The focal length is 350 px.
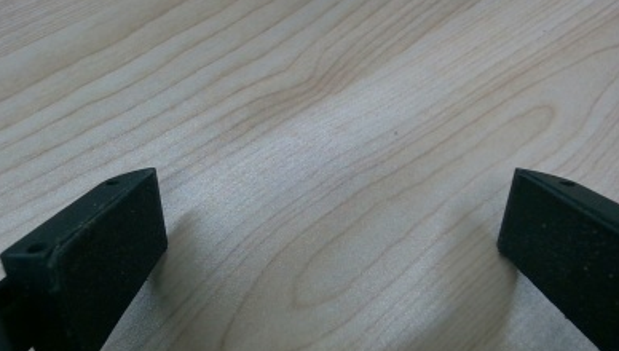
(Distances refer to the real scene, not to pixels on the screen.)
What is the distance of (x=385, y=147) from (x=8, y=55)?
0.14 metres

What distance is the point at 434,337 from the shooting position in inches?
3.39

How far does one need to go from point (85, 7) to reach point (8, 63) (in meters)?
0.03

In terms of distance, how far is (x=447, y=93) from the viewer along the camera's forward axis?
117mm

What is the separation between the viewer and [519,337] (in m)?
0.09

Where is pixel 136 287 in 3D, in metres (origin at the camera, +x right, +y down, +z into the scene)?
(-0.037, 0.024, 0.072)

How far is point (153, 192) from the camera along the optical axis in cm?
7.9

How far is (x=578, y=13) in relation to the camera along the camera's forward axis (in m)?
0.13

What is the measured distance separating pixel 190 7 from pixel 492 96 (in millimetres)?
115

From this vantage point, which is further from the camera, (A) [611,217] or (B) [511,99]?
(B) [511,99]

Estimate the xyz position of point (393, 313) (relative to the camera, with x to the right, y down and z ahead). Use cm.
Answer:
(2.1, 3.5, 8.8)

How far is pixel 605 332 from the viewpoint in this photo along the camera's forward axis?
0.206ft

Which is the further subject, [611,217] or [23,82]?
[23,82]

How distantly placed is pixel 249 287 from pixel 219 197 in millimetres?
28

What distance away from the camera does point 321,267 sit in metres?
0.09

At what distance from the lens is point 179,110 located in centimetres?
11.3

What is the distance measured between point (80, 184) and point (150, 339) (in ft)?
0.17

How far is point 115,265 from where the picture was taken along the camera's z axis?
65 millimetres

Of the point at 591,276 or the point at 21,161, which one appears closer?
the point at 591,276

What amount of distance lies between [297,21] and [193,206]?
0.259ft

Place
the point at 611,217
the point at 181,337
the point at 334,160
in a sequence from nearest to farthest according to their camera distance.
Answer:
the point at 611,217 → the point at 181,337 → the point at 334,160

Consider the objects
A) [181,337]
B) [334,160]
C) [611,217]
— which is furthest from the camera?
[334,160]

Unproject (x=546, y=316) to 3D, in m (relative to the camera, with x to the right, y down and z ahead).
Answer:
(0.061, 0.036, 0.088)
